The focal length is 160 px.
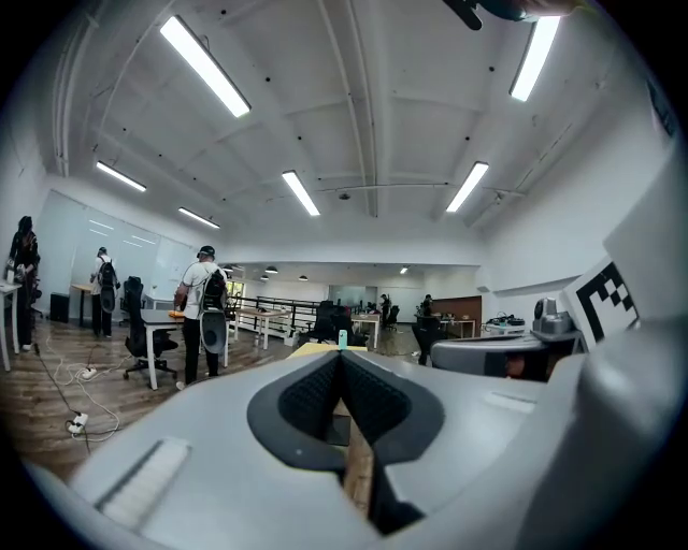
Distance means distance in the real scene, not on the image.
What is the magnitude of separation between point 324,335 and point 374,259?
85.18 inches

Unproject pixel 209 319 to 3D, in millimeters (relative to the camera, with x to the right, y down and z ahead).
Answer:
(-1432, 514, 1445)

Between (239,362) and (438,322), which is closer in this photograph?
(438,322)

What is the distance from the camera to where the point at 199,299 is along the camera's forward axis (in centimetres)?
141.0

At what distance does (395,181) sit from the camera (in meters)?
2.90

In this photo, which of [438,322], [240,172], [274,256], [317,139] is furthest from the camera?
[274,256]

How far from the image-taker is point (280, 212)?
4.70 m

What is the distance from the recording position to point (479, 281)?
351.7 centimetres

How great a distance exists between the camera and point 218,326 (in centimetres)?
153.2

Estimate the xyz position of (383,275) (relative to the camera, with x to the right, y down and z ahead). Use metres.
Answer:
(1.553, 0.109, 5.783)

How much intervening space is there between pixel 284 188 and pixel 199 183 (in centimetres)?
236.3

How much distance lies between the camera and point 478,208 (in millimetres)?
3106

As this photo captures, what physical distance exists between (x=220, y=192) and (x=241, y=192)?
646 millimetres

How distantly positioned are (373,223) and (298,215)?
2.23 meters

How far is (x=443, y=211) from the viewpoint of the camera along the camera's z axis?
345.7cm

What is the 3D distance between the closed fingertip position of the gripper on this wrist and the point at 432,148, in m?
3.18

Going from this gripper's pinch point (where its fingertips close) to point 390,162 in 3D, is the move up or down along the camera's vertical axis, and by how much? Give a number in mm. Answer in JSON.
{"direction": "up", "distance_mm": 2006}

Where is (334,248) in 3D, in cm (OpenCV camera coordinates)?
(-15.1, -62.9, 420.9)

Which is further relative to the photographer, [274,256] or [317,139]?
[274,256]

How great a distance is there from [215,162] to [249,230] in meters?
2.56

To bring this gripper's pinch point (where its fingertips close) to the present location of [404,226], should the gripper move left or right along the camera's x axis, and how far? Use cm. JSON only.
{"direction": "right", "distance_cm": 165.3}

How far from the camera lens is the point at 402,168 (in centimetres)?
255.0

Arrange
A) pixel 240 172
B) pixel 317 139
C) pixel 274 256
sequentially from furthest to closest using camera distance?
1. pixel 274 256
2. pixel 240 172
3. pixel 317 139

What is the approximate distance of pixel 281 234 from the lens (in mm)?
4630

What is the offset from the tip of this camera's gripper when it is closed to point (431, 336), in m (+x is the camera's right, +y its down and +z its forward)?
(1.084, 0.720, 1.612)

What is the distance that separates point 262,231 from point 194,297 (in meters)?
3.88

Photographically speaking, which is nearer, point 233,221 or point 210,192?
point 210,192
